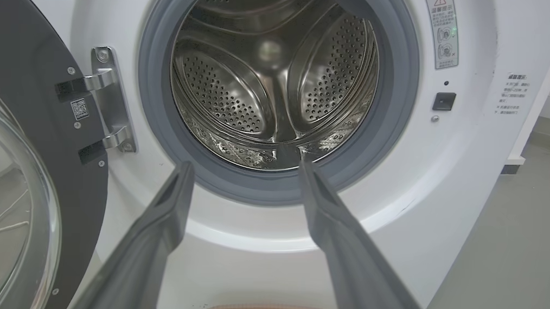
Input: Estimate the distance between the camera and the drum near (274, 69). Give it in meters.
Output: 0.689 metres.
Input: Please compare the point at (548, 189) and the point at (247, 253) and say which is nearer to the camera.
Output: The point at (247, 253).
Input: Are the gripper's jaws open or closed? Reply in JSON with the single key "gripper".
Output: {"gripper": "open"}
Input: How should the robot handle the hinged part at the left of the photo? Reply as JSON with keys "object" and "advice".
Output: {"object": "round door", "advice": "Push it gently so it swings on its hinge, and keep the gripper clear of the opening before shutting it."}
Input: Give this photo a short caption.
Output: Gripper facing an open front-loading washing machine
